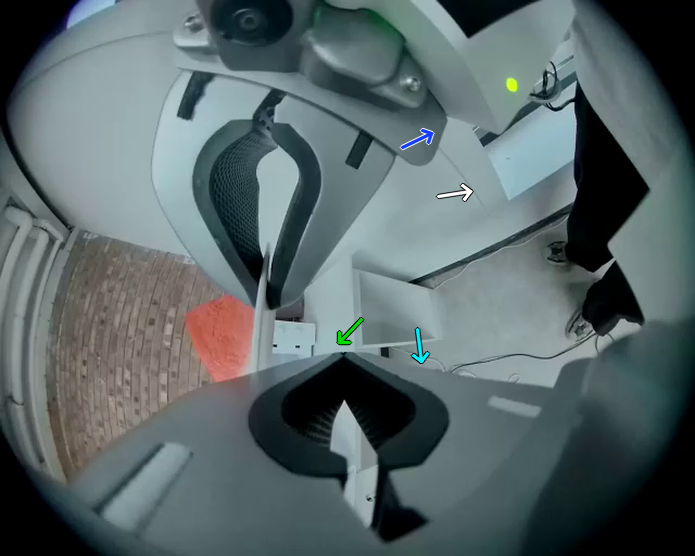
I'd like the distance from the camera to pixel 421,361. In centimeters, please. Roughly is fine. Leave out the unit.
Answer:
93
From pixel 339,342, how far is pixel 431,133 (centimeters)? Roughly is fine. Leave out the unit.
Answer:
58
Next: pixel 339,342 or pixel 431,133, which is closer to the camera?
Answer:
pixel 431,133
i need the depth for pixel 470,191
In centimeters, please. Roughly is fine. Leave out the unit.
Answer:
46
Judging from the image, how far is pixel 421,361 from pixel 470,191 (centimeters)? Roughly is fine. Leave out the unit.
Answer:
96
